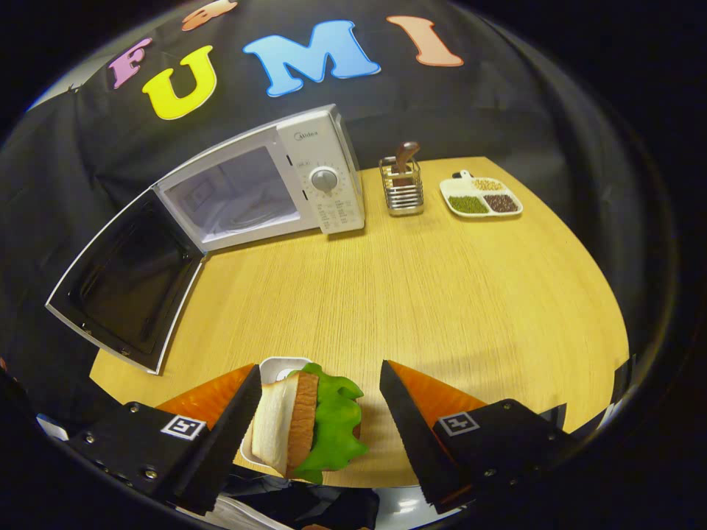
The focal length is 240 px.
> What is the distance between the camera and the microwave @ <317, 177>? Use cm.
around 33.7 centimeters
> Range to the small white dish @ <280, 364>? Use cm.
around 26.5 centimeters
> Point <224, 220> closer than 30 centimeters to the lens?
no
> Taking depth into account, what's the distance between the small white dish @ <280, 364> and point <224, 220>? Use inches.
around 15.9 inches
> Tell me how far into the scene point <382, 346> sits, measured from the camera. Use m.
around 0.269 meters
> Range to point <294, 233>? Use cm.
around 48.7 centimeters
